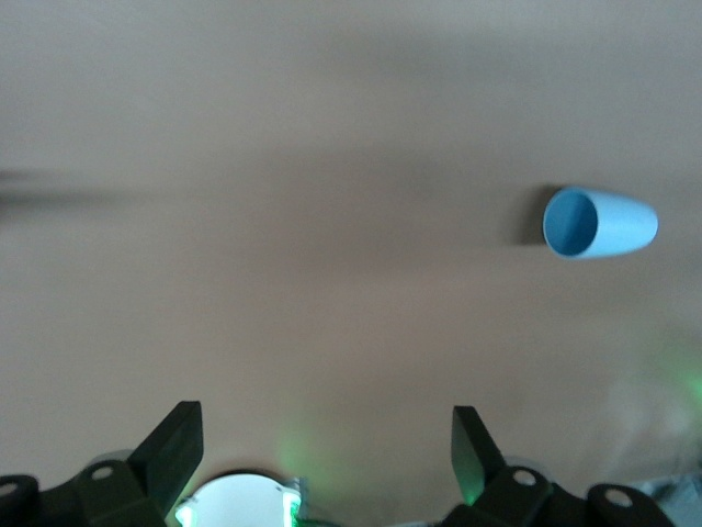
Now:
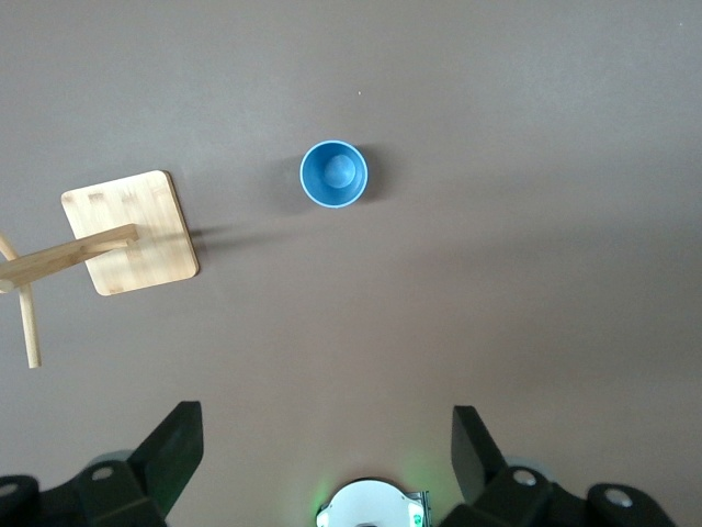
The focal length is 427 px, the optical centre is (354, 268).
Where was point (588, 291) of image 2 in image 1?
[513, 300]
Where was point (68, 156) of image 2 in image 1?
out of view
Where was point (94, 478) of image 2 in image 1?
on the gripper
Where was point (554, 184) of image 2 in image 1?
[511, 180]
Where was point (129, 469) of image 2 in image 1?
on the gripper
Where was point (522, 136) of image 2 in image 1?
[491, 112]
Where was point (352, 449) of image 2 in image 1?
[223, 445]
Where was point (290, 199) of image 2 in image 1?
[150, 145]
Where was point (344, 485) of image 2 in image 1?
[213, 478]
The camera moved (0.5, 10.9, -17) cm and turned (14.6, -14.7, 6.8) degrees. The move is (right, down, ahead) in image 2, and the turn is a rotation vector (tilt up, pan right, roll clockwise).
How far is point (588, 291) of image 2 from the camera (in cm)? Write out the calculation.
In image 1: (513, 300)
Lens distortion: small
Without the rotation = (513, 300) rotated by (-14.6, 14.7, -6.8) degrees = (679, 397)
Parallax in y = 397 − 291 = 106 px
Pixels from centre = 397 − 268 = 129 px
Depth = (focal length × move down − pixels from centre × move ahead) / parallax = (427 × 10.9 − 129 × (-17)) / 106 = (4654.3 − (-2193)) / 106 = 6847.3 / 106 = 64.6 cm
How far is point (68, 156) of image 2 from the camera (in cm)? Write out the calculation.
In image 1: out of view, so can't triangulate
Depth by eye ≈ 59.8 cm
